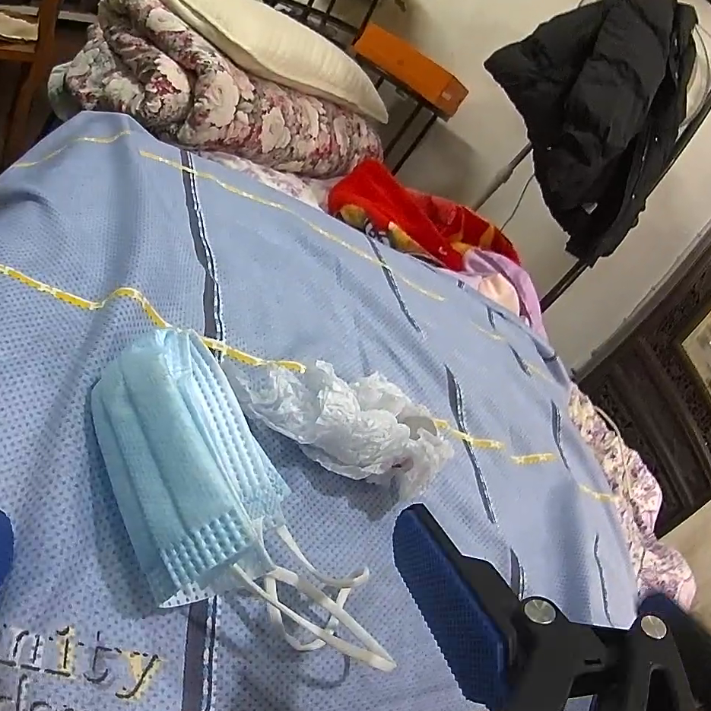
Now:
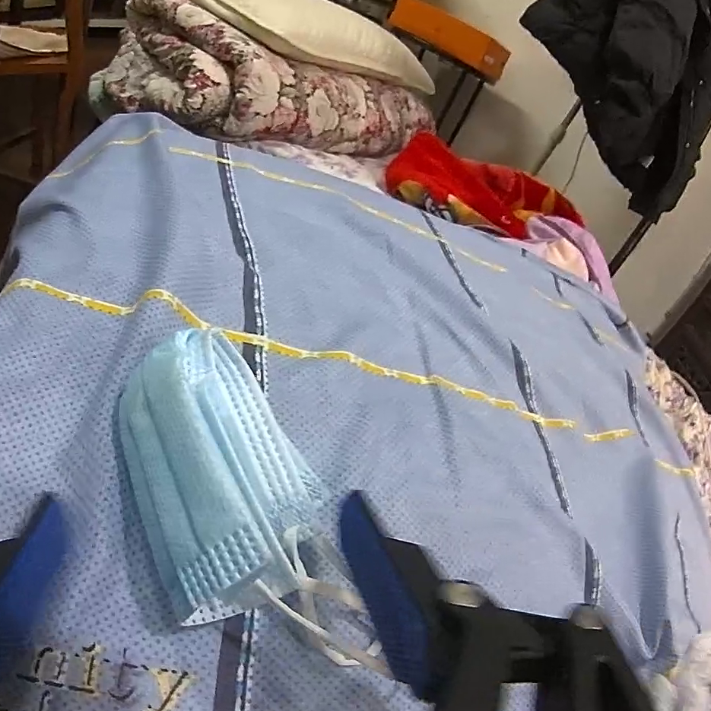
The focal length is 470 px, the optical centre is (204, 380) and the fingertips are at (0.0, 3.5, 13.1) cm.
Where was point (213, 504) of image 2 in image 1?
[199, 491]
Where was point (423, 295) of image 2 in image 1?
[368, 316]
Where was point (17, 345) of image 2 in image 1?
out of view
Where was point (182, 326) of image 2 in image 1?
[152, 325]
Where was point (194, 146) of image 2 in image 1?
[161, 151]
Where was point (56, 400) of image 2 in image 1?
[28, 386]
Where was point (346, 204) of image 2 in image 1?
[300, 224]
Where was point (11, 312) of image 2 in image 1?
out of view
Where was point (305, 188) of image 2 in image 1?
[262, 205]
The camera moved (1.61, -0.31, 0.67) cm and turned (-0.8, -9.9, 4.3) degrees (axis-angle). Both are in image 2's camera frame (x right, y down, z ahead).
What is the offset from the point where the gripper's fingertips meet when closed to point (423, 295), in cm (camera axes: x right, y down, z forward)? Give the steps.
Same point in image 1: (368, 316)
Lens distortion: too large to triangulate
Depth ≈ 23.5 cm
Right of the camera ≈ 12.1 cm
Down from the camera ≈ -4.7 cm
Offset = (right, down, depth) − fingertips = (12.1, -4.7, 23.5) − (0.0, 3.5, 13.1) = (12.1, -8.2, 10.4) cm
Is that point where the fingertips would close? no
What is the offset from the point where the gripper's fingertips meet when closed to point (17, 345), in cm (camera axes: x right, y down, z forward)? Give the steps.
Same point in image 1: out of view, so can't triangulate
Depth ≈ 15.1 cm
Right of the camera ≈ -6.4 cm
Down from the camera ≈ -1.2 cm
Offset = (right, down, depth) − fingertips = (-6.4, -1.2, 15.1) − (0.0, 3.5, 13.1) = (-6.4, -4.7, 2.0) cm
Is that point where the fingertips would close? no
